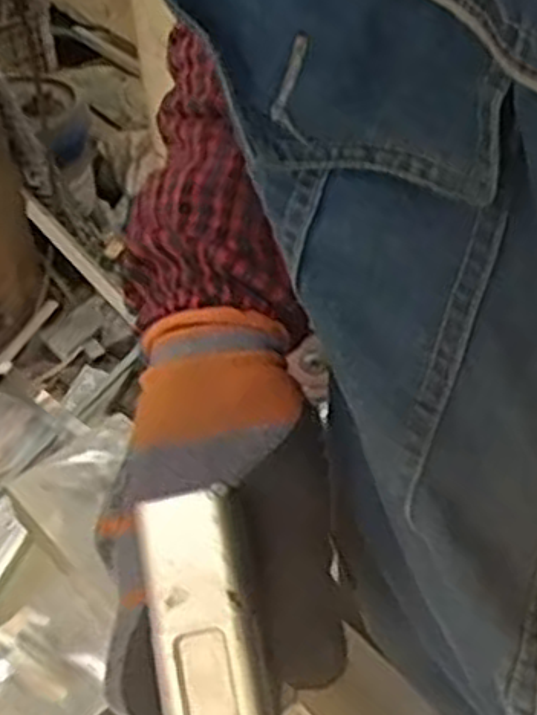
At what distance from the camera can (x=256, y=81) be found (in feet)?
0.915

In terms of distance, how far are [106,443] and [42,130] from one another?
1211 millimetres

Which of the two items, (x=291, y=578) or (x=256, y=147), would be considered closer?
(x=256, y=147)

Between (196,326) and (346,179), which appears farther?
(196,326)

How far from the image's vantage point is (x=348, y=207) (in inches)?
11.28

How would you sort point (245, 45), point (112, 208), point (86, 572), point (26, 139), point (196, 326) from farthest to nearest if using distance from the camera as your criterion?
point (112, 208) → point (26, 139) → point (86, 572) → point (196, 326) → point (245, 45)

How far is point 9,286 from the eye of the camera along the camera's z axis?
1858 millimetres

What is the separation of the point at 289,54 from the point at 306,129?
22mm

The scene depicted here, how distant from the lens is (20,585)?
1.580 meters

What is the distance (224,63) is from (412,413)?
0.119m

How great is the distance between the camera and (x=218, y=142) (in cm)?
43.3

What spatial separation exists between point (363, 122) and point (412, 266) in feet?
0.149

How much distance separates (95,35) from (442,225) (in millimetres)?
2414

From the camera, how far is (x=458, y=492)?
0.300 m

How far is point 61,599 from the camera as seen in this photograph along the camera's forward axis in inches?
26.47

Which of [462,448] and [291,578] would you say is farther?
[291,578]

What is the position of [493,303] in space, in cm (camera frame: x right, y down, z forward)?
(6.5, -1.6, 27.8)

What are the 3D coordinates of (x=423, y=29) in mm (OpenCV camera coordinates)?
(42, -89, 254)

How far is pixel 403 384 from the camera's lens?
0.295 meters

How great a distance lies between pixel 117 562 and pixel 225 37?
0.204 m

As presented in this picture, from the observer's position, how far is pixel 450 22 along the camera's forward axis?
0.243 meters

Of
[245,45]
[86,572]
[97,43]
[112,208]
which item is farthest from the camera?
[97,43]

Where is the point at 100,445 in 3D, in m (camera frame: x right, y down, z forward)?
(-0.124, 0.063, 0.744)
